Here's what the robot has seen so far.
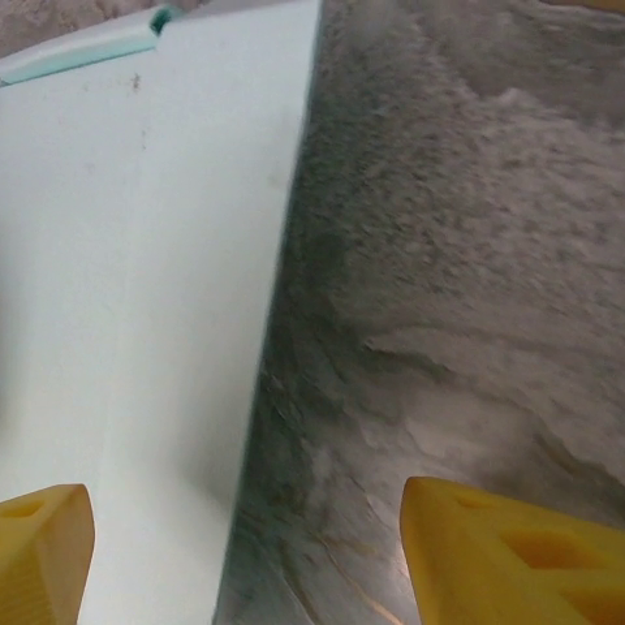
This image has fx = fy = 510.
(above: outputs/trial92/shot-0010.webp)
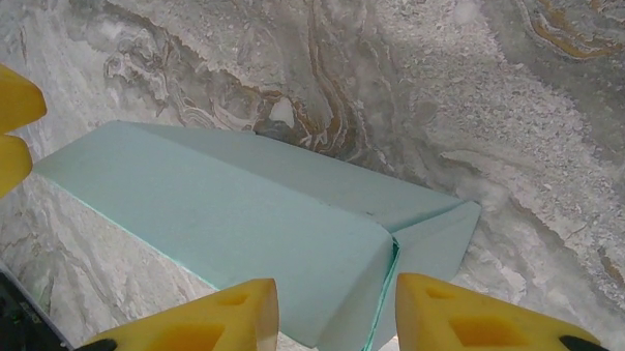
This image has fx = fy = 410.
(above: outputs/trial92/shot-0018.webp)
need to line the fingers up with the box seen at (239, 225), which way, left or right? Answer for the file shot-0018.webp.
Left.
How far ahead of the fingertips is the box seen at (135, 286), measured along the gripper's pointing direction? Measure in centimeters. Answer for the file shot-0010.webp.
Approximately 3.5 centimetres.
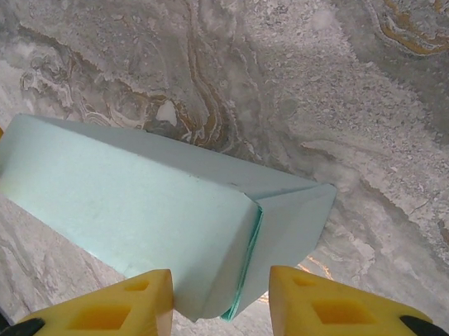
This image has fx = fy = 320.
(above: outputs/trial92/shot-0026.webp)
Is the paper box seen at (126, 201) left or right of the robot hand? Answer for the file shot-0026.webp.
Left.
